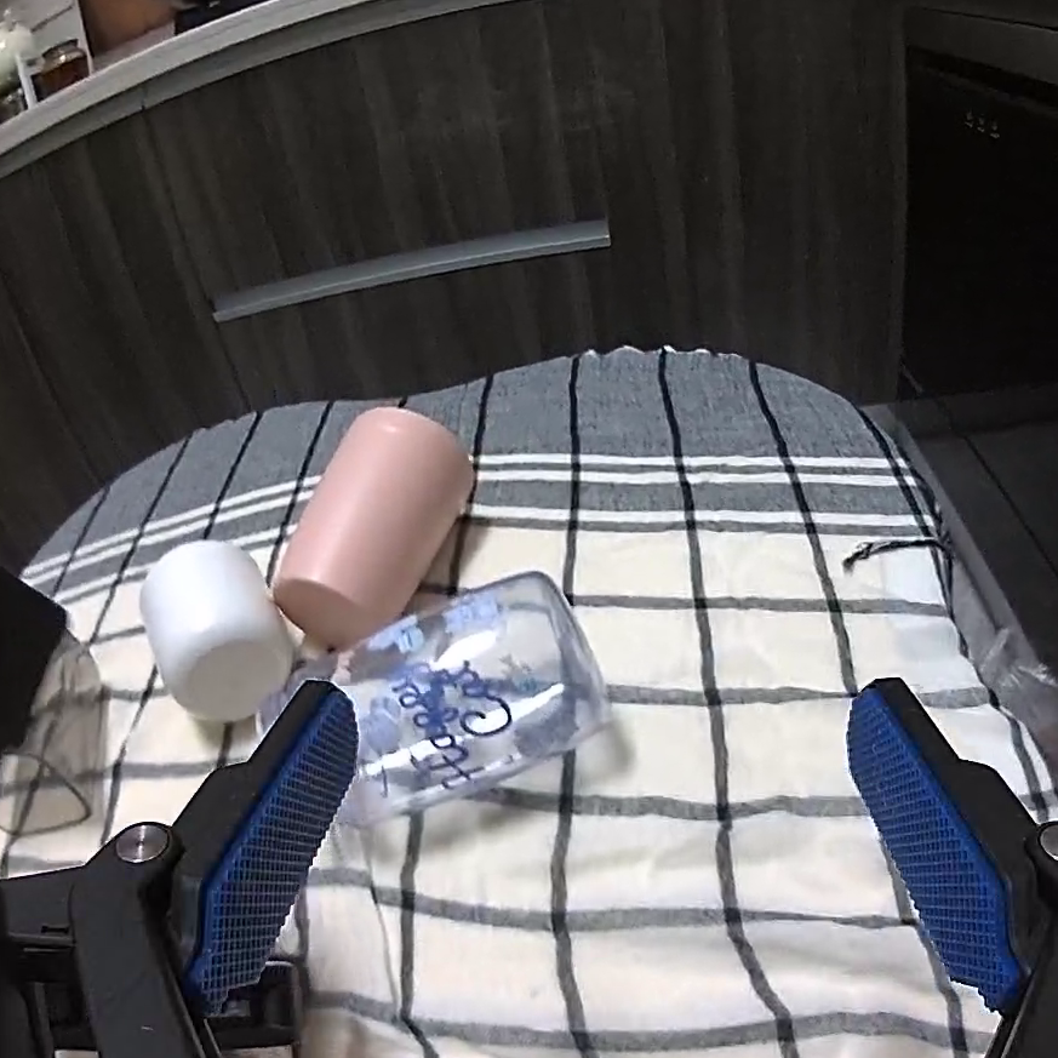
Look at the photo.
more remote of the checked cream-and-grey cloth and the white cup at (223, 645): the white cup
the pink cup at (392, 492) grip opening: 0.06 m
